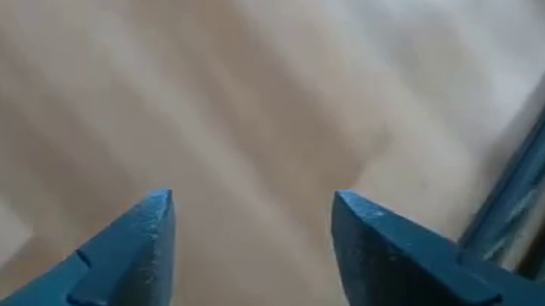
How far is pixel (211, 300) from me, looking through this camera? 0.263 meters.
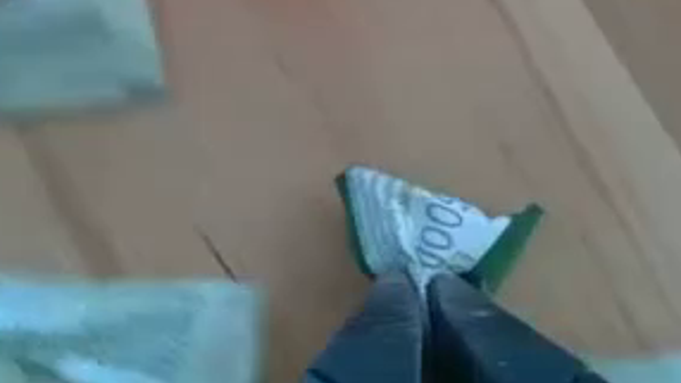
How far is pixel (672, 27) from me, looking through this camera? 0.112 meters.
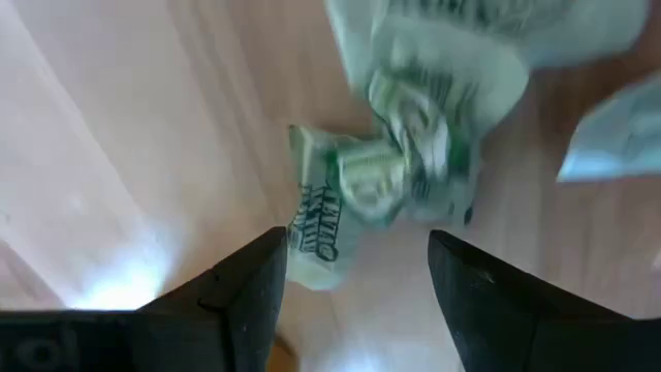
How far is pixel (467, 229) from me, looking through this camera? 0.109 meters.
